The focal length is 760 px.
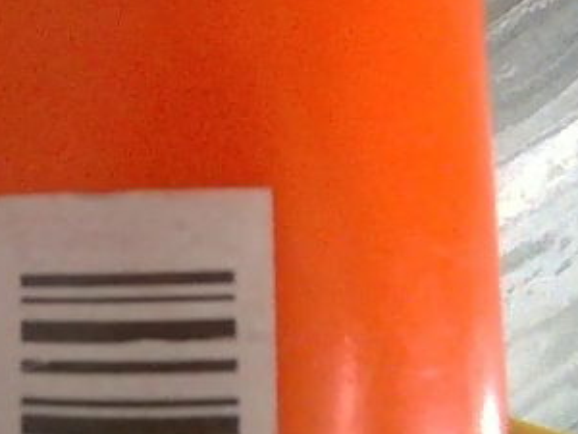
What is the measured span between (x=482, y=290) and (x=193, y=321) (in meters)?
0.026

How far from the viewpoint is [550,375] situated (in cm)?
14.0

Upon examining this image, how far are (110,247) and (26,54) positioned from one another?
16 mm

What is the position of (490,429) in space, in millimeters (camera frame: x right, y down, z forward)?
(16, 17, 67)

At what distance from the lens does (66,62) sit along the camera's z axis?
5.3cm

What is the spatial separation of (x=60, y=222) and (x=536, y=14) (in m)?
0.099

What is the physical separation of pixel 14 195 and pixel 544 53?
0.100 m

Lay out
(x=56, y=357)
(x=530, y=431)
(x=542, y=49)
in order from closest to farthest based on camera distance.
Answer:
(x=56, y=357) < (x=530, y=431) < (x=542, y=49)

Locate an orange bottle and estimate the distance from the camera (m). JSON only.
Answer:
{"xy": [180, 72], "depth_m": 0.053}

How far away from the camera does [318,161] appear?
56mm

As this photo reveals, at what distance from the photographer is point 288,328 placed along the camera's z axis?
5.4 cm

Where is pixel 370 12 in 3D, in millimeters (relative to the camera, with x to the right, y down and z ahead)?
(6, -16, 58)

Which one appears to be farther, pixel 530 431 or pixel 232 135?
pixel 530 431

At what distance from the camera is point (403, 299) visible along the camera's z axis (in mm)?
59

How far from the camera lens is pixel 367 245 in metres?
0.057

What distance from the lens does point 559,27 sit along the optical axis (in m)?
0.128

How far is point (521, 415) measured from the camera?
0.458 feet
